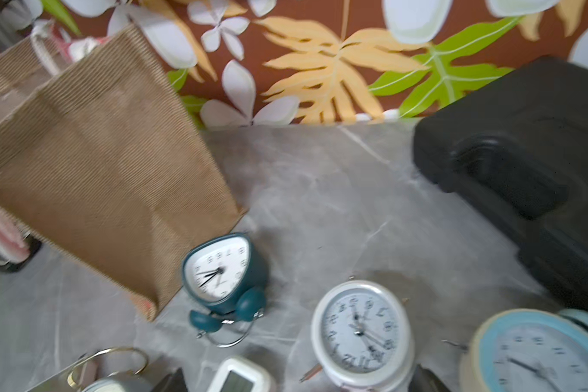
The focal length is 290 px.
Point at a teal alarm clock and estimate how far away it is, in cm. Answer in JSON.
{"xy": [224, 267], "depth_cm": 32.6}
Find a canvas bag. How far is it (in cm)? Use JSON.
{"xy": [86, 156], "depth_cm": 26.2}
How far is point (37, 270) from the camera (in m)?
0.486
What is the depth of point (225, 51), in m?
0.487
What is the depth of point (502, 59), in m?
0.375
